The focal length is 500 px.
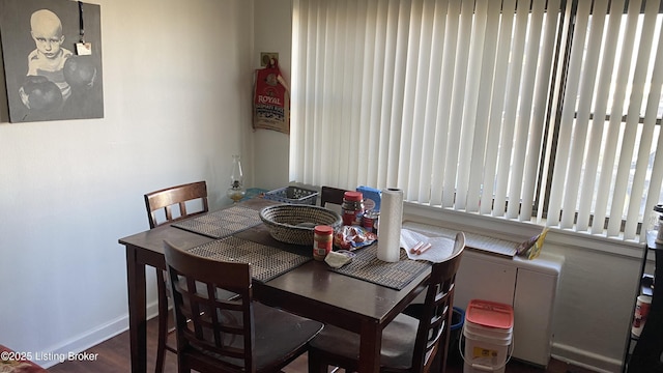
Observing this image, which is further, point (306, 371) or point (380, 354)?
point (306, 371)

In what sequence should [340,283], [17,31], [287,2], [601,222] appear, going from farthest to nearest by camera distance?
[287,2] > [601,222] > [17,31] > [340,283]

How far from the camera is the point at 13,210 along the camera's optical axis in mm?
2287

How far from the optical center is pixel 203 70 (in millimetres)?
3105

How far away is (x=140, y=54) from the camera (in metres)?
2.72

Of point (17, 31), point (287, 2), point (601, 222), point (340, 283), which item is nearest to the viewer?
point (340, 283)

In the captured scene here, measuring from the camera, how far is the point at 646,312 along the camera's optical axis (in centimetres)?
212

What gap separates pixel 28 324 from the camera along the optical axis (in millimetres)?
2404

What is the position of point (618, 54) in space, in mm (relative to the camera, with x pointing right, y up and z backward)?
(1380, 634, -2383)

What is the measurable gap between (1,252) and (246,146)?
1.66m

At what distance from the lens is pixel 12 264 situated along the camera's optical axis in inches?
90.9

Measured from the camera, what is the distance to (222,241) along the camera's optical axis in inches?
77.4

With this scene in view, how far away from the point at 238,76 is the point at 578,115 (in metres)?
2.10

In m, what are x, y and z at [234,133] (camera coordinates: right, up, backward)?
(-0.67, 0.37, -3.42)

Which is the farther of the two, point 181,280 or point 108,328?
point 108,328

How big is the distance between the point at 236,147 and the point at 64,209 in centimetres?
124

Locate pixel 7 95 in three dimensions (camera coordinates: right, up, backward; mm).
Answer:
(-1403, 393, -2152)

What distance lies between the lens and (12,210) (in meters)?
2.28

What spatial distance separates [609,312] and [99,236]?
2.73 m

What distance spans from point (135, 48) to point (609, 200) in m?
2.61

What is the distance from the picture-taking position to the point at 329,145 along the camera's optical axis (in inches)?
129

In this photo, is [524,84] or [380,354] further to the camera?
[524,84]

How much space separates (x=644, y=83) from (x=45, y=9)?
2.79 meters
